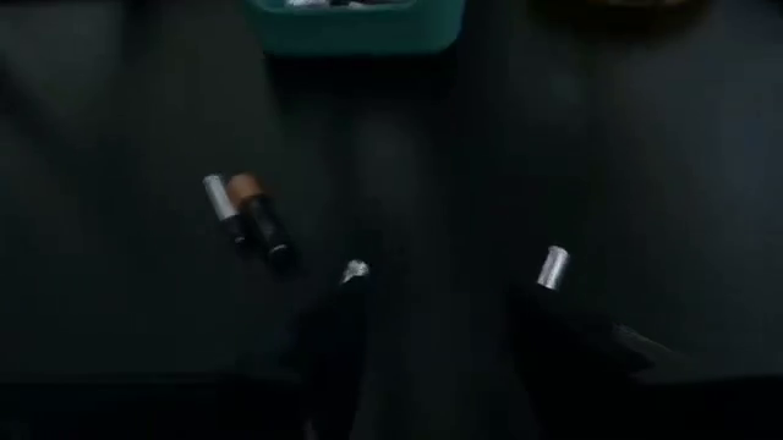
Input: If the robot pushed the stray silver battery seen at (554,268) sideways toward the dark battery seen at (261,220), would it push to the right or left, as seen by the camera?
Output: left
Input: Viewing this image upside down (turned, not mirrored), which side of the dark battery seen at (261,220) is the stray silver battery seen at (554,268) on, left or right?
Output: left
